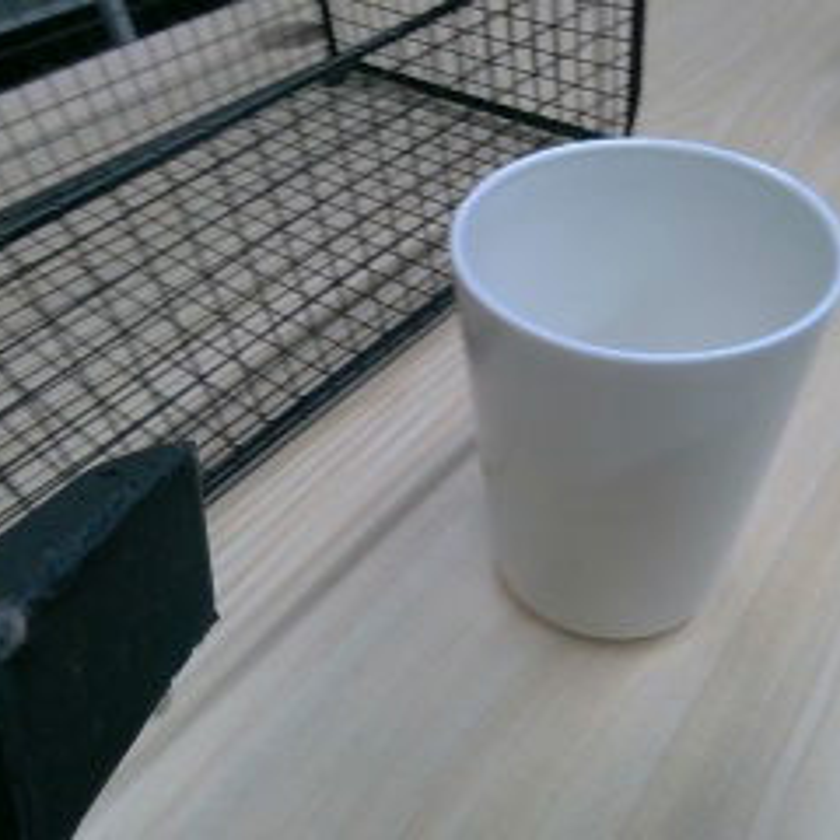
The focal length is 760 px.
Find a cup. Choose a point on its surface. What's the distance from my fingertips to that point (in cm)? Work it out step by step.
Where the fingertips would meet: at (558, 470), depth ≈ 11.4 cm
Cup: at (645, 390), depth ≈ 12.1 cm
Ahead = object depth - fingertip depth = 12.1 - 11.4 = 0.7 cm
Right of the fingertips ≈ 1.5 cm
Down from the fingertips ≈ -1.2 cm
Total distance = sqrt(ahead^2 + right^2 + down^2) = sqrt(0.7^2 + 1.5^2 + (-1.2)^2) = 2.0 cm
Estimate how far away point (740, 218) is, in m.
0.165
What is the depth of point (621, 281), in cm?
18.6
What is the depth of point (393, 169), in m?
0.361
